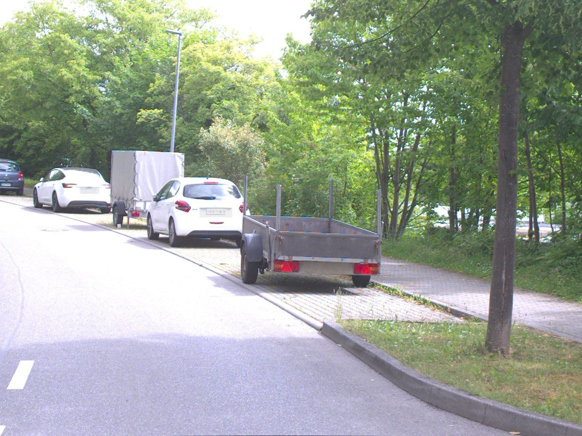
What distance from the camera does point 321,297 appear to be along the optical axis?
55.2 ft

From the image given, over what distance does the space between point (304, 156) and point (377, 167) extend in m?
3.74

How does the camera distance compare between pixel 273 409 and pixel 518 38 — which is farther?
pixel 518 38

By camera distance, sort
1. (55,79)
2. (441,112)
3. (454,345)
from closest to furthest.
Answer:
1. (454,345)
2. (441,112)
3. (55,79)

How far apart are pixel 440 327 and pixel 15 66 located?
142 feet

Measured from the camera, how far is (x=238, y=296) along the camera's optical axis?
55.4 ft

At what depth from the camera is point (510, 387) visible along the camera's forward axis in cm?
928

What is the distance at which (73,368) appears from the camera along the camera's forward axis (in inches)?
407

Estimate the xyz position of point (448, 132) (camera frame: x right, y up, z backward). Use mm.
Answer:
(3310, 1773, -26227)

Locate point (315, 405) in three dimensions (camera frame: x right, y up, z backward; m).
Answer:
(0.17, -1.32, -8.82)

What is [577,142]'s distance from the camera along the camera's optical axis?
2059cm

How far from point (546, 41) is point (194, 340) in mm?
4415

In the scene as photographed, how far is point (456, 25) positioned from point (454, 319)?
4.88 metres

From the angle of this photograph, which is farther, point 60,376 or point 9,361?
point 9,361

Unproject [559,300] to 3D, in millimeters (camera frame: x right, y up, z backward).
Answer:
(3567, -1084, -16626)

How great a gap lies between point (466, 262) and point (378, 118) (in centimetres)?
874

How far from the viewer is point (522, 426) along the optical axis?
305 inches

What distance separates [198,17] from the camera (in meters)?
54.1

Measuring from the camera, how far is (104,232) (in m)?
31.0

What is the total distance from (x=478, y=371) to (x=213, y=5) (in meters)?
45.3

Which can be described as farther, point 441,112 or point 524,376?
point 441,112

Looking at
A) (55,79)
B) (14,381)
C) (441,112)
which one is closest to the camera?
(14,381)

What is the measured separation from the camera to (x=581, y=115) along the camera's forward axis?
18.7 metres
